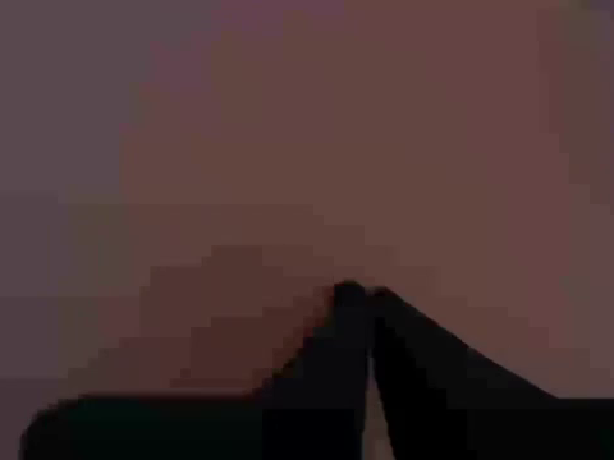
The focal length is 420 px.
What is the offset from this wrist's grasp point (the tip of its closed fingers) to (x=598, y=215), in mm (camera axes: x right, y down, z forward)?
(69, -24, 6)

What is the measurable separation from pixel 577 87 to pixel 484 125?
0.034 metres

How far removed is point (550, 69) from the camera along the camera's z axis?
4.47 inches

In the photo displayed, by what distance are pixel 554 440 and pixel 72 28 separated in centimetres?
11.1

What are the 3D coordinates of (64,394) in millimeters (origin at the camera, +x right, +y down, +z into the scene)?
(-51, 35, 88)

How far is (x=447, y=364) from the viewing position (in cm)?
6.4

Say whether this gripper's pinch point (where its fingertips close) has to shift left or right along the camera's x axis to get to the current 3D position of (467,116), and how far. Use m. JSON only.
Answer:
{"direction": "right", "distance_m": 0.027}

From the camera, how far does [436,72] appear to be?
4.22 inches

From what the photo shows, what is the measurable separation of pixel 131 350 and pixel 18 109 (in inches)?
2.21

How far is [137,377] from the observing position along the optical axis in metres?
0.091

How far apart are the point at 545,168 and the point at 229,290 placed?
0.091 meters

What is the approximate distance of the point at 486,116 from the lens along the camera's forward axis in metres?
0.109

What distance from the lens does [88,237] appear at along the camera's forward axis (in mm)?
90

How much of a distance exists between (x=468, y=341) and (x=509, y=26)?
0.286ft

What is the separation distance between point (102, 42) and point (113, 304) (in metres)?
0.057

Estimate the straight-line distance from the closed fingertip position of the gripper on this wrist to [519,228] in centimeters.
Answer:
4.7

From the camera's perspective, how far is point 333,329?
79 millimetres

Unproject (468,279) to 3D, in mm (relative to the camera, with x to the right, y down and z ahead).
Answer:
(42, 13, 106)

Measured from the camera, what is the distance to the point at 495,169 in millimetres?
109

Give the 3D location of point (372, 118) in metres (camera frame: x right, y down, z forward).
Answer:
(0.017, -0.028, 0.103)

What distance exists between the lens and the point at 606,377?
0.373 ft
